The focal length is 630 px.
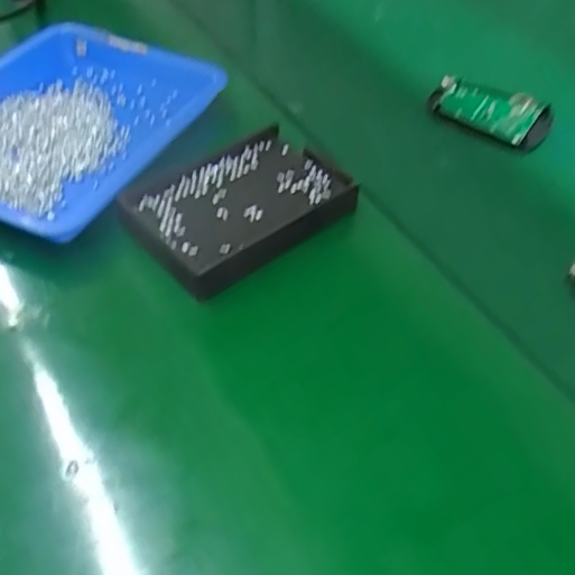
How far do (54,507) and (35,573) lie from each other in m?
0.029

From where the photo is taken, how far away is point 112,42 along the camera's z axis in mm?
540

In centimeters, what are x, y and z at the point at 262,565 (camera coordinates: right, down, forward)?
(-1.1, 12.5, 28.0)

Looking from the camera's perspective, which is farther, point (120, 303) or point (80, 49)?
point (80, 49)

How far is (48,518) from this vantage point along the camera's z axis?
11.21 inches

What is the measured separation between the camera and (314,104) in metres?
1.251

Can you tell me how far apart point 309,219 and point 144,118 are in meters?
0.180

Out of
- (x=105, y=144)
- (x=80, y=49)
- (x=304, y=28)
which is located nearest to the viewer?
(x=105, y=144)

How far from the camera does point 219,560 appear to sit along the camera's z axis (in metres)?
0.281

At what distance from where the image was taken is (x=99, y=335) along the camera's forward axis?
35.5cm

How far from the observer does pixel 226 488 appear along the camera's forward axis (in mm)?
302

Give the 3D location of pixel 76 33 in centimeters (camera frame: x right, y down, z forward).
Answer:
(-18.5, -22.3, 54.9)

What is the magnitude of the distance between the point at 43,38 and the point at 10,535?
0.425 metres

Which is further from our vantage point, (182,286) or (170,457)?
(182,286)

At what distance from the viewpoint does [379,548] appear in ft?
0.942

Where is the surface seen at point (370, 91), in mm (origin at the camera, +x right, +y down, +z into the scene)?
(155, -367, 1172)

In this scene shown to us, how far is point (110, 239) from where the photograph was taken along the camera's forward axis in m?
0.406

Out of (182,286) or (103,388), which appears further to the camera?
(182,286)

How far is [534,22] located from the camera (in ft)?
2.591

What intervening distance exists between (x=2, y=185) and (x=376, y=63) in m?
0.872

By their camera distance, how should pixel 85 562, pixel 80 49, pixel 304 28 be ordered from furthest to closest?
pixel 304 28 → pixel 80 49 → pixel 85 562

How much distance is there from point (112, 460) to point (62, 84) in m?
0.344

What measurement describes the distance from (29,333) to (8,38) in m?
0.339
